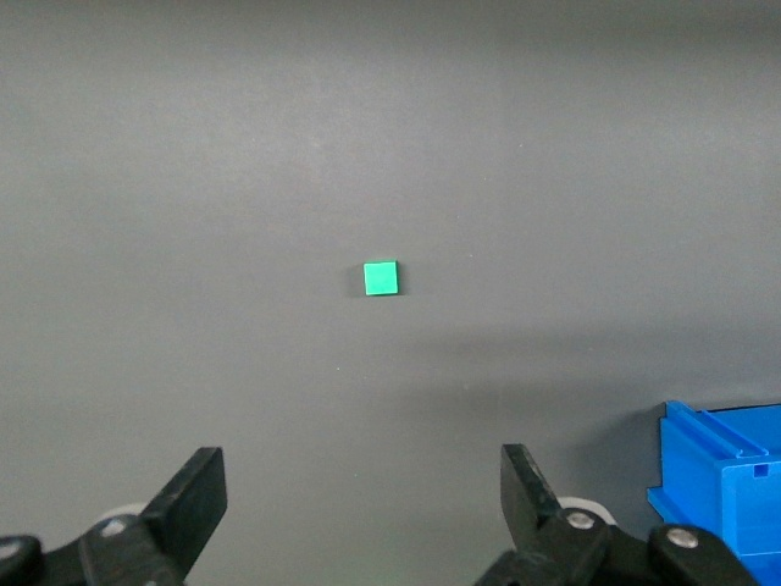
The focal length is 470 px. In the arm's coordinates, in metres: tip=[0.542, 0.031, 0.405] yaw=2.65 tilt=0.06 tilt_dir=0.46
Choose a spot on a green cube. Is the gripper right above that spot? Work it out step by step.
Green cube: pixel (381, 274)
Spot straight below the gripper: (398, 302)
Error right in the picture ~ -0.018 m
Error up in the picture ~ 0.038 m
Picture right, in the arm's axes = (cos(yaw), sin(yaw)) = (cos(2.65), sin(2.65)) = (-0.882, 0.472)
Picture up, in the arm's axes = (-sin(yaw), cos(yaw)) = (-0.472, -0.882)
Move = error right * picture right + error up * picture up = -0.018 * (-0.882, 0.472) + 0.038 * (-0.472, -0.882) = (-0.002, -0.042) m
New position = tip + move = (0.542, 0.031) + (-0.002, -0.042) = (0.540, -0.011) m
Length of the move = sqrt((-0.002)**2 + (-0.042)**2) = 0.042 m
Lined up (within 0.02 m)? 0.042 >= 0.02, so no
